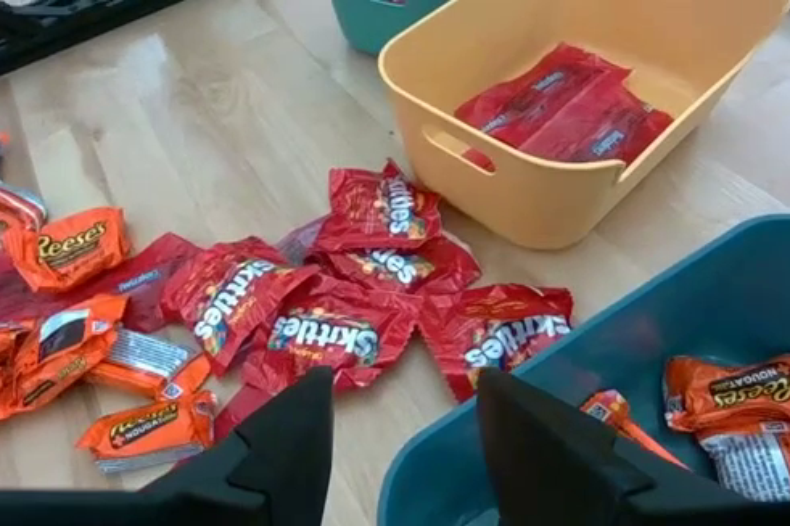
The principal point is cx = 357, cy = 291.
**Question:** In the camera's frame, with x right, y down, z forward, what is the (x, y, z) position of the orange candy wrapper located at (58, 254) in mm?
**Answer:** (-184, -23, 319)

